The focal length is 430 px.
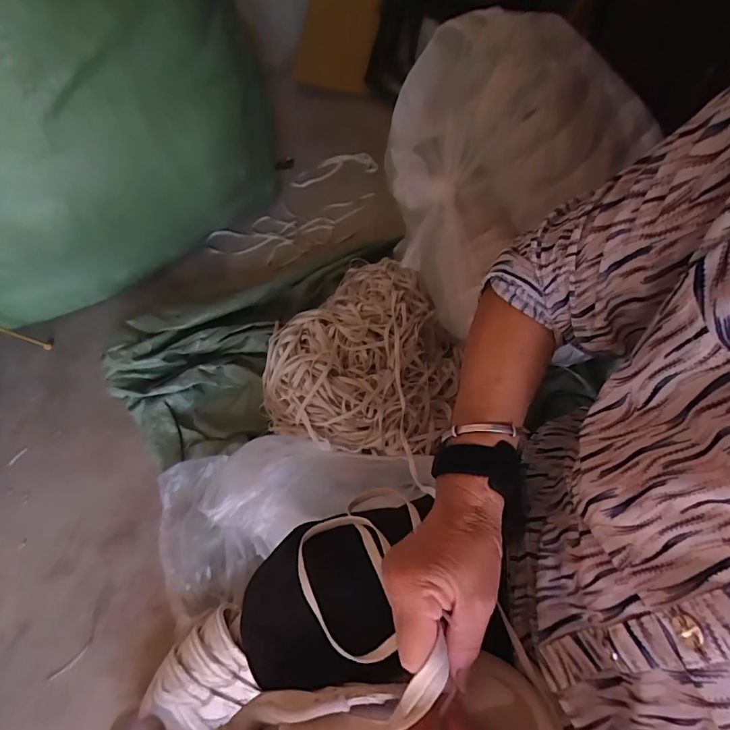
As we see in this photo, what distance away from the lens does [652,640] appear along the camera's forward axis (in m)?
0.23

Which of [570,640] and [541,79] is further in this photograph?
[541,79]

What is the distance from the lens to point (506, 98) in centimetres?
54.5

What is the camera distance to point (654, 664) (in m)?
0.23

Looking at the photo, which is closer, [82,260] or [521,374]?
[521,374]

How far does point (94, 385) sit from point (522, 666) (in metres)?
1.06

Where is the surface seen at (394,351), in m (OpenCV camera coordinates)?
(0.053, -0.024, 0.774)

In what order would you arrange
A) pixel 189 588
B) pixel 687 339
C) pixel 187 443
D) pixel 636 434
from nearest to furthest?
pixel 687 339 → pixel 636 434 → pixel 189 588 → pixel 187 443

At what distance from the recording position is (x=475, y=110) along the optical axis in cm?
59.7

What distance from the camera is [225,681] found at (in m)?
0.57

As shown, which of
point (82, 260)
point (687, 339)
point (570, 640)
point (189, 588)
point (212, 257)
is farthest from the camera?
point (212, 257)

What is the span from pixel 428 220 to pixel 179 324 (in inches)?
24.17

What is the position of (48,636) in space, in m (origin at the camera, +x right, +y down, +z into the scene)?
(-0.545, 0.467, 0.731)

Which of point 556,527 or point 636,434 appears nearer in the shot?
point 636,434

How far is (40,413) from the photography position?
99.4cm

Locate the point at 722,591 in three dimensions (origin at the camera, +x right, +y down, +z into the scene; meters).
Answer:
(0.158, 0.100, 0.187)

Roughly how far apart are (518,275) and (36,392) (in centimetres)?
114.6

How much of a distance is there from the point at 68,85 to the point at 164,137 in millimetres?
176

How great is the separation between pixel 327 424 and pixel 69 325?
785mm

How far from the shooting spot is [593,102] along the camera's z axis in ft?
1.82

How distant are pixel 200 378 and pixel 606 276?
868mm

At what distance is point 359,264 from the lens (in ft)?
3.61

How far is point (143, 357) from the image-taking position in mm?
906
